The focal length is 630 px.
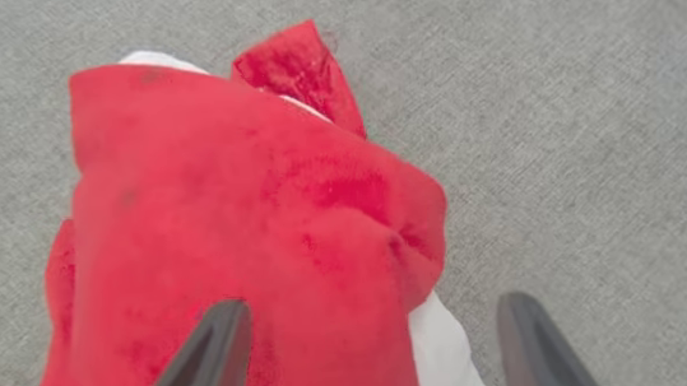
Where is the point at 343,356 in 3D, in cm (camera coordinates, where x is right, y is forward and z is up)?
(0.0, 13.1, -3.5)

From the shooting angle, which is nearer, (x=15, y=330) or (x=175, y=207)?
(x=175, y=207)

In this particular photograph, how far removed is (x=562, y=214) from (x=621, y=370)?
5.7 centimetres

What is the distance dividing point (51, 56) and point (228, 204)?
6.50 inches

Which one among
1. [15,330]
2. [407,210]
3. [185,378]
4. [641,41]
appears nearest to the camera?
[185,378]

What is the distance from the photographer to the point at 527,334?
0.291 ft

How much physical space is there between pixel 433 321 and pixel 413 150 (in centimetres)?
7.2

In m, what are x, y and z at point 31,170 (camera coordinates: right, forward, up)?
(-0.115, 0.243, 0.008)

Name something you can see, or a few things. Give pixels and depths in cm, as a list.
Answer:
- garment (254, 251): 14.6 cm

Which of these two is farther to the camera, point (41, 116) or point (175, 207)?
point (41, 116)

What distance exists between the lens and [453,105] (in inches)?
9.52

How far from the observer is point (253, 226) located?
5.92 inches

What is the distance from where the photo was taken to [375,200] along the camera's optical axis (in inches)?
6.26

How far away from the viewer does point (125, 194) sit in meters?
0.157

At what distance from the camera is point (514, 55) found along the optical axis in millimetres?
252

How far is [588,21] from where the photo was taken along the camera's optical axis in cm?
26.0

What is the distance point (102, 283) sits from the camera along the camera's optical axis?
0.483 feet

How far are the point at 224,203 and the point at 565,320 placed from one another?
11.7cm
